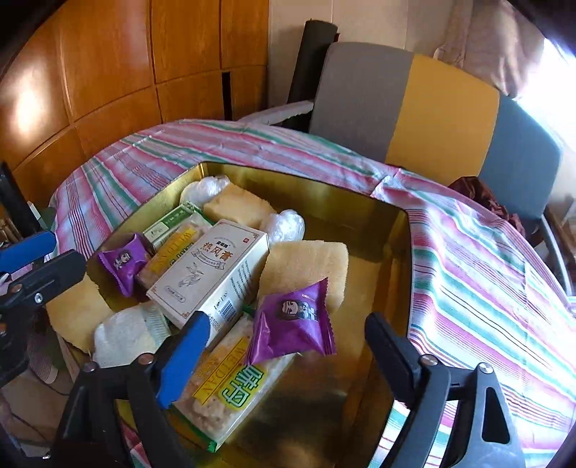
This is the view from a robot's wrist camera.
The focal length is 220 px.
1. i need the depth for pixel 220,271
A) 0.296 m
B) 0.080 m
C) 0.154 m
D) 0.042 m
C
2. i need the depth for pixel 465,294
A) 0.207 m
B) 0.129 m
A
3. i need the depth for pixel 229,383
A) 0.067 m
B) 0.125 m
B
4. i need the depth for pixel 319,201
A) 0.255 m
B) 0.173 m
A
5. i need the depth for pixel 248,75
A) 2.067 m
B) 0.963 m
B
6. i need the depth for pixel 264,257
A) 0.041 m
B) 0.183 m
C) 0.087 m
B
